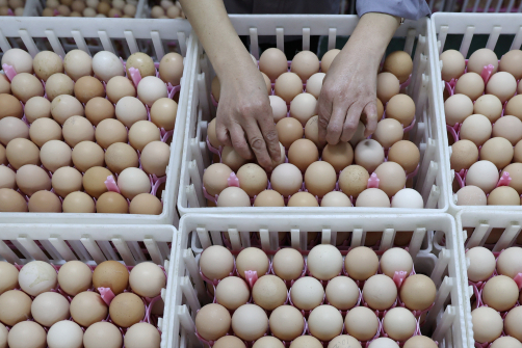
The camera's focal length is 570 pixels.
From the viewpoint of this photo, the white plastic crate near 307,29 is 33.1 in away.
The z-distance from the camera to the surface at 234,172 is 29.3 in.
Comparing the surface at 238,191 and the surface at 80,71, the more distant object is the surface at 80,71.
From where the picture was taken, the surface at 360,144 is about 29.7 in away.
